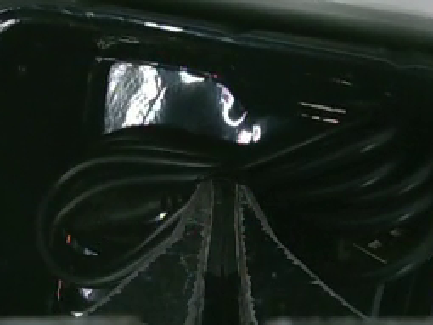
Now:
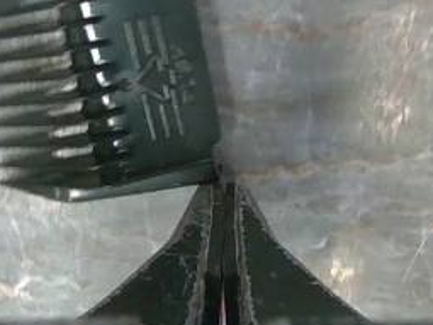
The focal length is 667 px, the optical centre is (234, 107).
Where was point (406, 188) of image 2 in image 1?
out of view
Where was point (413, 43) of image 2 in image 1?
out of view
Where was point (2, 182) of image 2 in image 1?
out of view
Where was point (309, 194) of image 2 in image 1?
out of view
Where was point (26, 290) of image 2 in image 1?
out of view
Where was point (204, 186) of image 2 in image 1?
on the gripper
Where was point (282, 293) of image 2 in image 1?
on the gripper
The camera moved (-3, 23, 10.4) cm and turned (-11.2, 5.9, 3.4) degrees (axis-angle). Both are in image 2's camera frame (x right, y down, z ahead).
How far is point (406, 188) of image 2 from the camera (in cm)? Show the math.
Same point in image 1: out of view, so can't triangulate
Depth by eye ≈ 14.9 cm
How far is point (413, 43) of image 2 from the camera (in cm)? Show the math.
Same point in image 1: out of view, so can't triangulate
Depth by eye ≈ 14.1 cm
